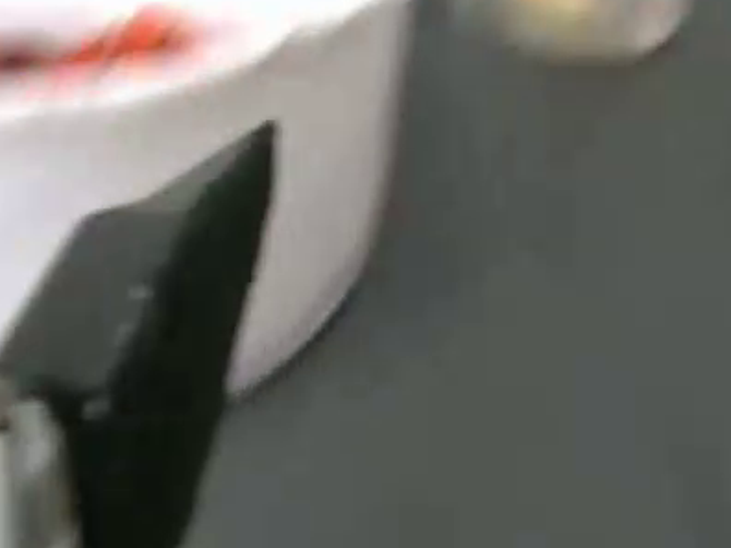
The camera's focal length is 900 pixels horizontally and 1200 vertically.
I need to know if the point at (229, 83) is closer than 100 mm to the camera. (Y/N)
N
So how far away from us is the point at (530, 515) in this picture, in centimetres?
Around 23.9 cm
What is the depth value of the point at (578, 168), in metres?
Around 0.358 m
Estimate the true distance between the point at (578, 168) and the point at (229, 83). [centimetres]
Around 19.3 cm
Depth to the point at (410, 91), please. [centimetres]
Around 40.1 cm
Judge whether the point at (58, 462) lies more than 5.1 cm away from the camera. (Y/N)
Y
